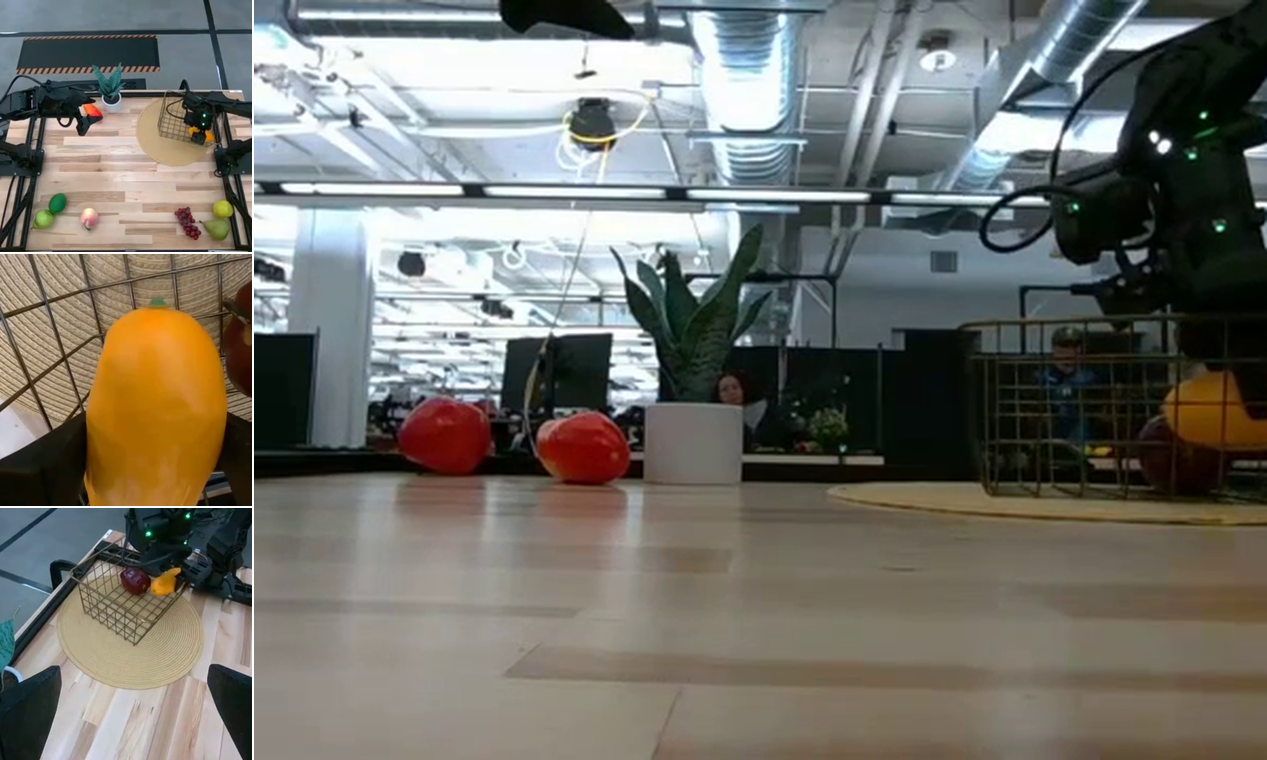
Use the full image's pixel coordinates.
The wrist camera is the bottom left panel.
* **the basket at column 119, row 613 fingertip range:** 44.2cm
